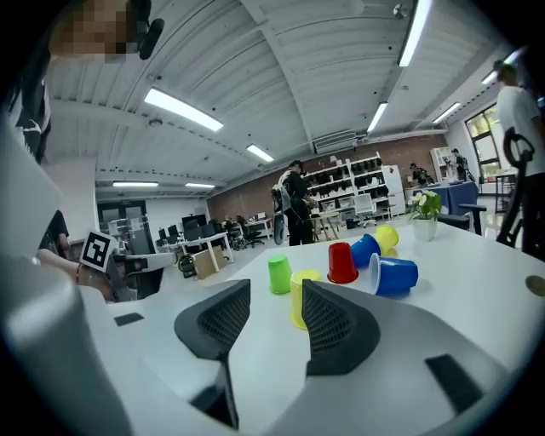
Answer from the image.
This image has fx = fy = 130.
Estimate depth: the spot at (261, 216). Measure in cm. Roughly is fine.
The spot at (261, 216) has a depth from the camera of 493 cm.
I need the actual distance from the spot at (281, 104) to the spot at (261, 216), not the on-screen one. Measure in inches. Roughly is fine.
The distance from the spot at (281, 104) to the spot at (261, 216) is 145 in.
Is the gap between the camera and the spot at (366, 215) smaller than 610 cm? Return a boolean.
True
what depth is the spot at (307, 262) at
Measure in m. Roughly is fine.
The z-distance from the camera to the spot at (307, 262) is 0.41 m.
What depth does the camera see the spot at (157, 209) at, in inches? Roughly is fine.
Along the camera's viewing axis, the spot at (157, 209) is 158 in out.
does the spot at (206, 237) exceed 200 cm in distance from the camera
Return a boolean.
True
